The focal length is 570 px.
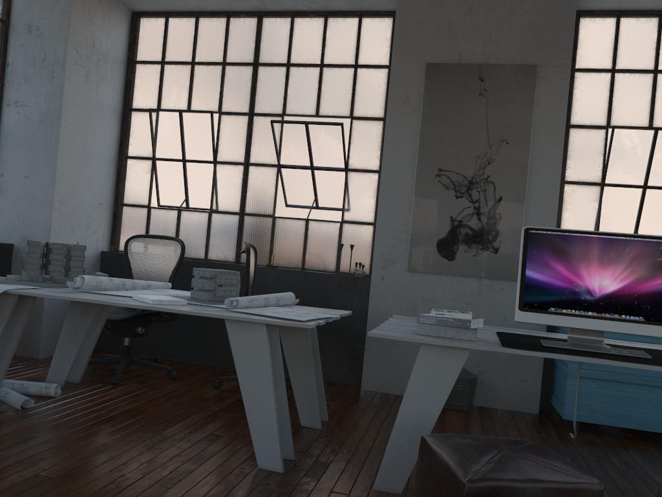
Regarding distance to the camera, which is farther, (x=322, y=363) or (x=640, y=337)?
(x=322, y=363)

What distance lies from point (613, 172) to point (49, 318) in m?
4.66

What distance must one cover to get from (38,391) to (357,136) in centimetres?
311

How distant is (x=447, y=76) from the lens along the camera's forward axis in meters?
4.47

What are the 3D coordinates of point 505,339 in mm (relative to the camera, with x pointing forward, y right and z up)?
(2710, 827, -354)

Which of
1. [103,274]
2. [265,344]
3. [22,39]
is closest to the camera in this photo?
[265,344]

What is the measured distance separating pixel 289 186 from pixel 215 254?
0.92m

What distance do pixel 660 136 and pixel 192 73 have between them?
3.96m

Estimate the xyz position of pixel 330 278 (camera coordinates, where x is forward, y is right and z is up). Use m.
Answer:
(4.82, 0.00, -0.12)

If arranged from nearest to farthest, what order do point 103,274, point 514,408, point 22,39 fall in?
point 103,274, point 514,408, point 22,39

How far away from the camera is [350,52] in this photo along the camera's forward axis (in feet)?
16.3

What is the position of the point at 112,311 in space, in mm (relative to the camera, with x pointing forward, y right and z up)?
(4325, -1646, -355)

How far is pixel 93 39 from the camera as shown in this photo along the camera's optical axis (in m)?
4.90

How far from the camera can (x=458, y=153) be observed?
4.44 meters

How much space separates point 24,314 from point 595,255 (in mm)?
2978

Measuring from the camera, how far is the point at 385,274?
15.0 feet

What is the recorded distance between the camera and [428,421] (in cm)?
251

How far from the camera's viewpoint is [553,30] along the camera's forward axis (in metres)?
4.33

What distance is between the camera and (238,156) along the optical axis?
518 centimetres

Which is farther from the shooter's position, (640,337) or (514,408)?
(514,408)

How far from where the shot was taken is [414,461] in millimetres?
2516

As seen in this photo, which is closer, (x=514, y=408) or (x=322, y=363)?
(x=514, y=408)

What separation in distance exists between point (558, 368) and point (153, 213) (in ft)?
12.2
